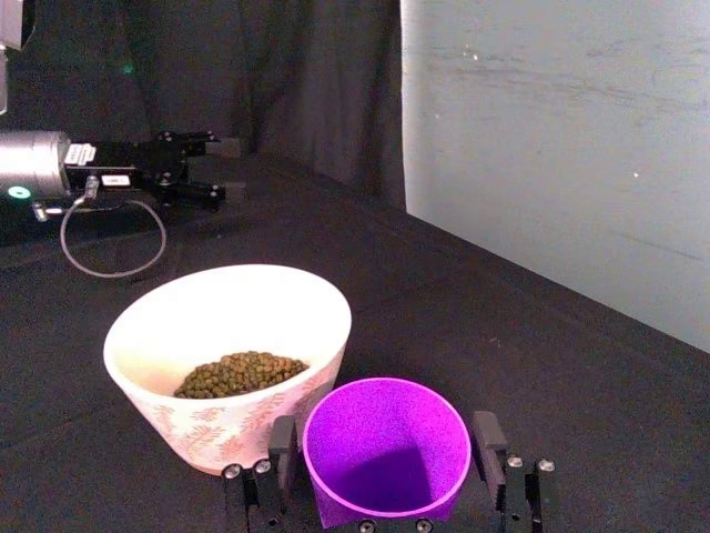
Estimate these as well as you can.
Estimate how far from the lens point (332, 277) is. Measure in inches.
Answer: Roughly 17.7 in
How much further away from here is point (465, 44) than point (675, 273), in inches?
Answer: Roughly 7.2 in
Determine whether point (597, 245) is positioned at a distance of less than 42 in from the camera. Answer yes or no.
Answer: Yes
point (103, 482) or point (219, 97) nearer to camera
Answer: Point (103, 482)
